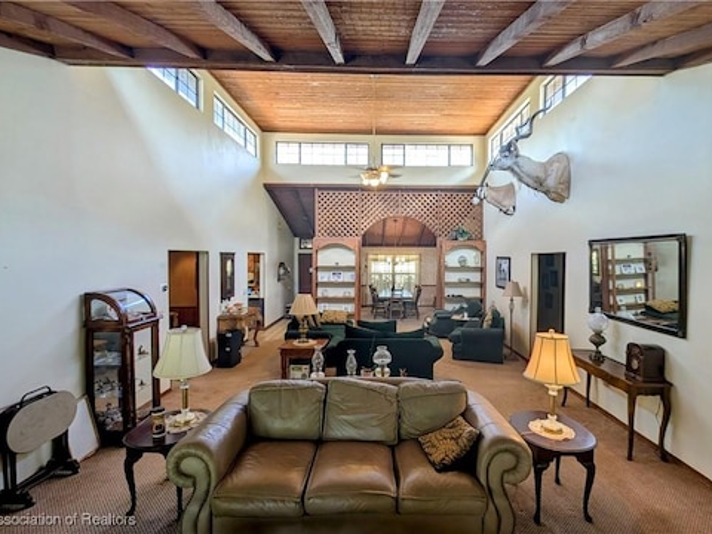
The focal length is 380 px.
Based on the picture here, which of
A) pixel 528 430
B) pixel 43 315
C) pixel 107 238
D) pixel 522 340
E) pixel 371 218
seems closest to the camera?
pixel 528 430

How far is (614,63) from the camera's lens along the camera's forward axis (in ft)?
10.1

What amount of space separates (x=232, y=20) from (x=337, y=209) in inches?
285

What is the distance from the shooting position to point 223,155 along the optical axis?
280 inches

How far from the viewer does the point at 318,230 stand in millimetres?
9863

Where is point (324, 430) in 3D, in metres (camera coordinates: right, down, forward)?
(-0.22, 1.21, 2.85)

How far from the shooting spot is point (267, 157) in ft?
31.3

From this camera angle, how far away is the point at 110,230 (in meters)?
4.08

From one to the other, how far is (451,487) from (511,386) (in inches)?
138

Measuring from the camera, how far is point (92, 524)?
9.04 feet

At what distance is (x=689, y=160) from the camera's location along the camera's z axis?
2933 mm

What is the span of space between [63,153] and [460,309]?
7.26 m

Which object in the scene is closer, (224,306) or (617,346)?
(617,346)

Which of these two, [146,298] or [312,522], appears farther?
[146,298]

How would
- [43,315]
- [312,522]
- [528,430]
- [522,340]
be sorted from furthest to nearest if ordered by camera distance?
1. [522,340]
2. [43,315]
3. [528,430]
4. [312,522]

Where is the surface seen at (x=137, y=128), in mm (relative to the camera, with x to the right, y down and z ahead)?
(-2416, -1550, 4522)

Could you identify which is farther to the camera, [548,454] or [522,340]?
[522,340]

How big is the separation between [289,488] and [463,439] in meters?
1.08

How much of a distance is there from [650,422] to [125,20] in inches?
211

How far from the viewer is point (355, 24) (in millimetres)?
2758

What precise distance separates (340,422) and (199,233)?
438cm

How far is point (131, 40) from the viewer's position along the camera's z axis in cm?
316

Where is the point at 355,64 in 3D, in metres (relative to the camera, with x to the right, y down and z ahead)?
(0.01, -1.72, 3.27)
